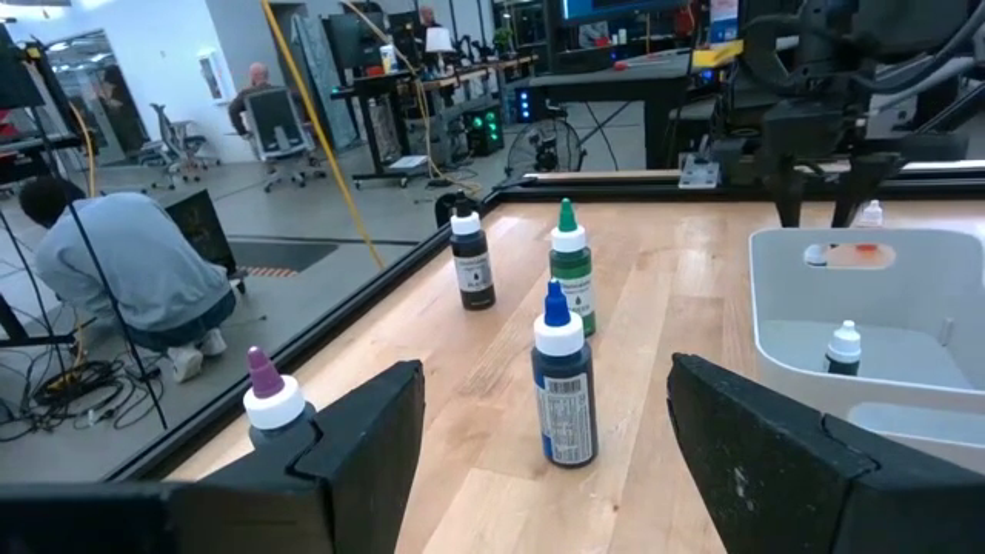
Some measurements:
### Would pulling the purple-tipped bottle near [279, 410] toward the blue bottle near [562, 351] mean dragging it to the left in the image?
no

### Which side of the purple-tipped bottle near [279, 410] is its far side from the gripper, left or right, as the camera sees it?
left

